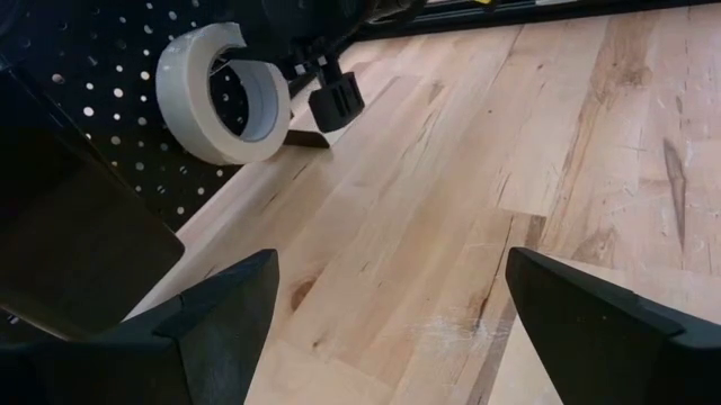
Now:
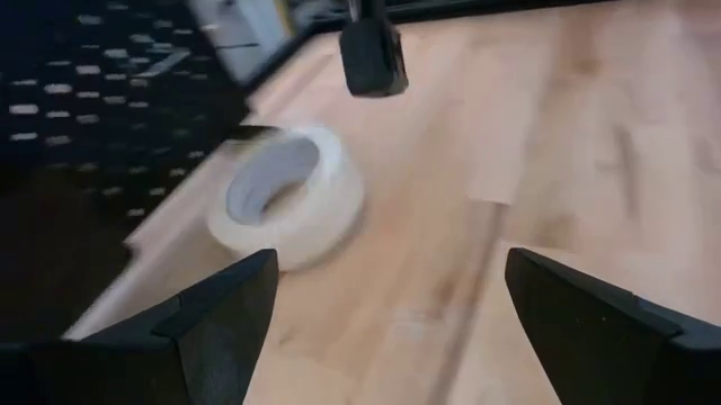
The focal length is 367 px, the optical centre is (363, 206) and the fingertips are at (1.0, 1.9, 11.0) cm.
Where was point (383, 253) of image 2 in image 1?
[415, 262]
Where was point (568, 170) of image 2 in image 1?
[610, 184]
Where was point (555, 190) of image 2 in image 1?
[597, 206]
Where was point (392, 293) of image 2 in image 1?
[425, 302]
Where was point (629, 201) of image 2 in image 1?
[676, 219]
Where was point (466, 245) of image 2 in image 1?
[500, 258]
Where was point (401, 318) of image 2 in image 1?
[434, 328]
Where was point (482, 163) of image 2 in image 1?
[519, 174]
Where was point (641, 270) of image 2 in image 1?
[689, 292]
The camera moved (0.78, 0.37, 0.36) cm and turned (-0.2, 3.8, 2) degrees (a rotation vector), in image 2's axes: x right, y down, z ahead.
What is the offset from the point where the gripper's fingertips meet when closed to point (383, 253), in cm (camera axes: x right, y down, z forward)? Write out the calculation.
In image 1: (415, 262)
Lens distortion: small
Corrected for the turn = (415, 262) rotated by (0.2, -3.8, -2) degrees = (392, 259)
Shift in x = 392 - 383 = 9 px, too small to triangulate
Depth: about 24.6 cm
Right of the camera = (x - centre x) * depth / focal length = (383 - 363) * 24.6 / 367 = 1.3 cm
Down from the camera = (y - centre y) * depth / focal length = (253 - 206) * 24.6 / 367 = 3.2 cm
From the fingertips = (right, down, depth) - fingertips = (1.3, 3.2, 24.6) - (1.0, 1.9, 11.0) = (0.3, 1.3, 13.6) cm
Would closing now pinch that exact spot? no
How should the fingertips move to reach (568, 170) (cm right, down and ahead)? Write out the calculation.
In image 1: (610, 184)
Lens distortion: small
Corrected for the turn = (610, 184) rotated by (0.2, -3.8, -2) degrees = (575, 176)
Shift in x = 575 - 568 = 7 px, too small to triangulate
Depth: about 25.1 cm
Right of the camera: about 14.2 cm
Down from the camera: about -2.5 cm
From the fingertips = (right, down, depth) - fingertips = (14.2, -2.5, 25.1) - (1.0, 1.9, 11.0) = (13.2, -4.4, 14.1) cm
Would closing now pinch that exact spot? no
